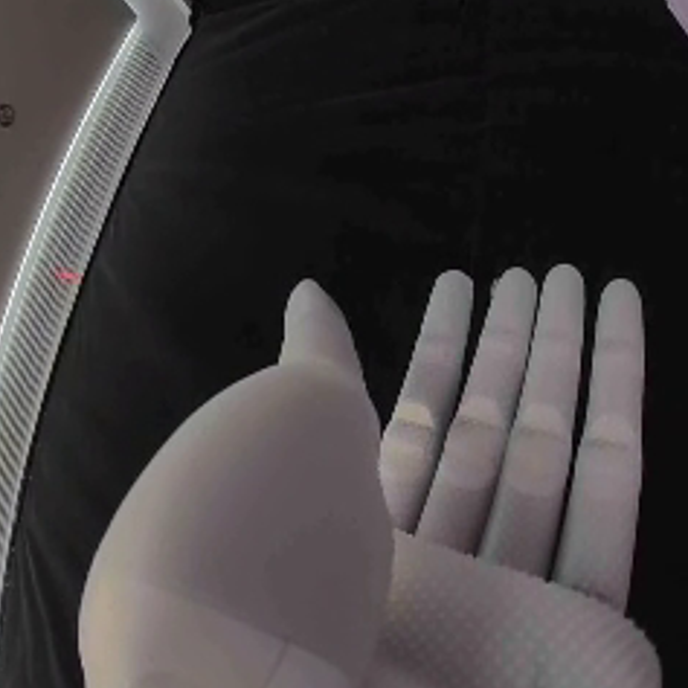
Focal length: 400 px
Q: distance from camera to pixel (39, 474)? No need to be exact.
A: In camera coordinates, pixel (39, 474) has a depth of 86cm.
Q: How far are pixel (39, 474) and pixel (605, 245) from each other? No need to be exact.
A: The vector from pixel (39, 474) to pixel (605, 245) has a length of 132cm.
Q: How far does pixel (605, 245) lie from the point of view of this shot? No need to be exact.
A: Pixel (605, 245) is at a depth of 48cm.
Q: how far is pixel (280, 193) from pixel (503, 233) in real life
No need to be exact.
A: Pixel (503, 233) and pixel (280, 193) sit about 44cm from each other.
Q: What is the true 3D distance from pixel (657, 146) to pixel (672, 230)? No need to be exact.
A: The segment joining pixel (657, 146) and pixel (672, 230) has a length of 12cm.
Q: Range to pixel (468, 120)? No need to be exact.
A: Pixel (468, 120) appears at a camera distance of 63cm.
